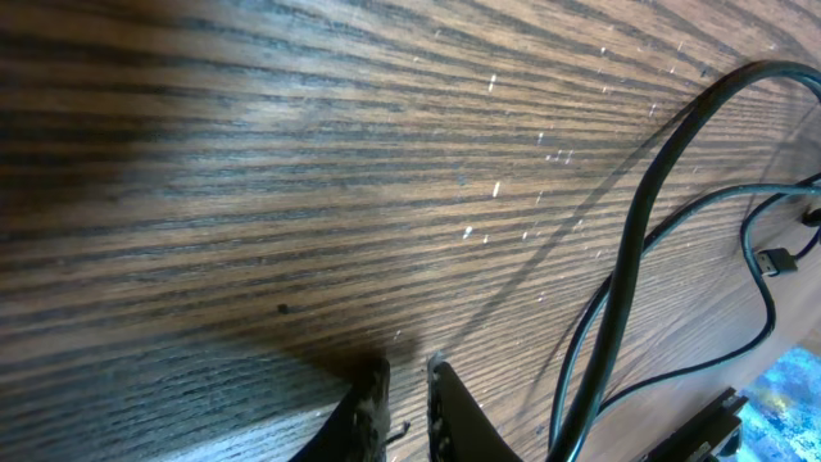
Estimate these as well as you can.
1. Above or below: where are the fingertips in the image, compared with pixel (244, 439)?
In the image, the fingertips are above pixel (244, 439).
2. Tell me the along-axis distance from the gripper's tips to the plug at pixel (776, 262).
About 0.142 meters, forward only.
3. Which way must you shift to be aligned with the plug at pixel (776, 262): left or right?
Easy: right.
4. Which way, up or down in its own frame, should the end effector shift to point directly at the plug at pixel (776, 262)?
The gripper should go down.
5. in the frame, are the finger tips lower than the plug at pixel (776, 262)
Yes.
